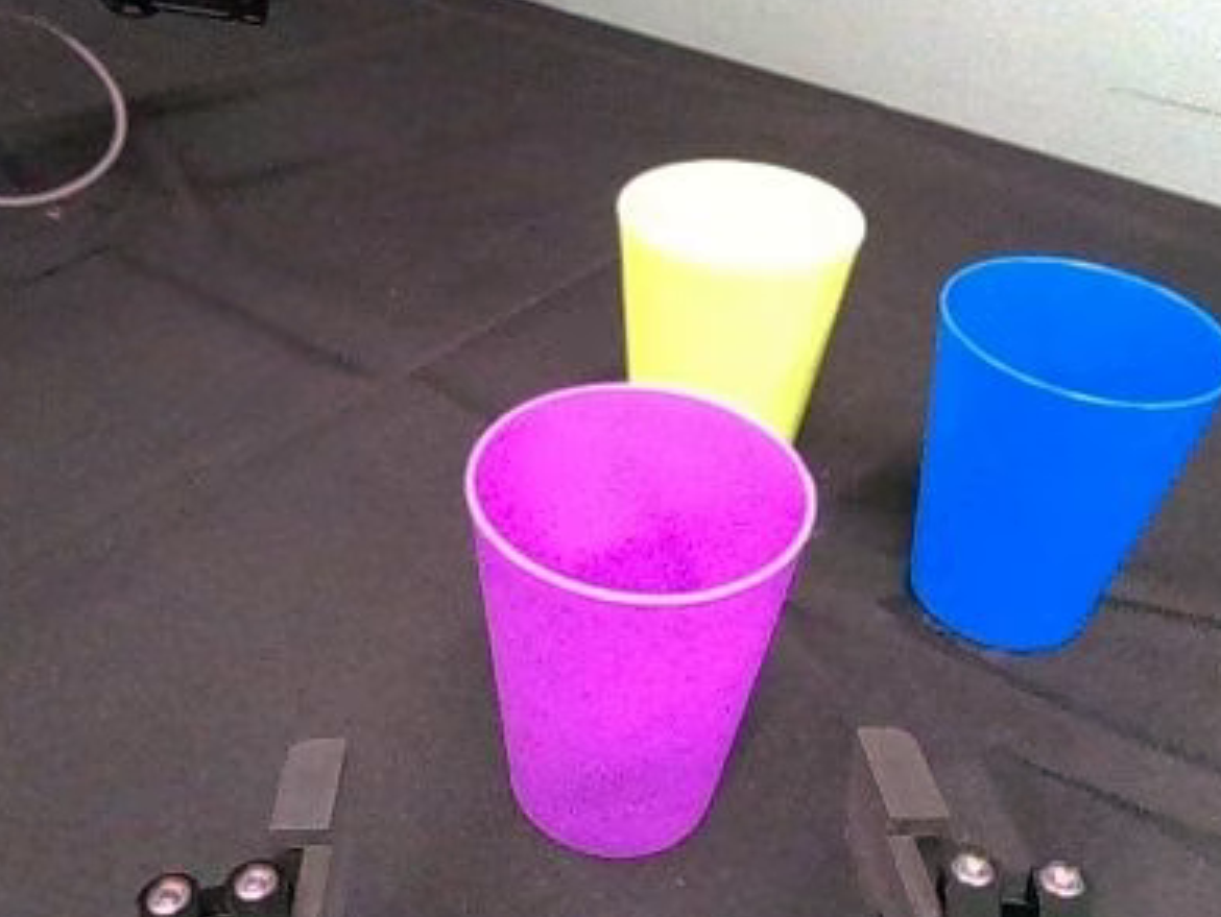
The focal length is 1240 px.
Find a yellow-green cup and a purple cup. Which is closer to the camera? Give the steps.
Yellow-green cup: at (743, 292), depth ≈ 29.6 cm
Purple cup: at (633, 608), depth ≈ 19.8 cm
Compare the depths: 19.8 < 29.6
Closer: purple cup
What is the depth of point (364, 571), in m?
0.322
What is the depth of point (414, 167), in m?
0.535
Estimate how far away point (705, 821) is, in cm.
26.0
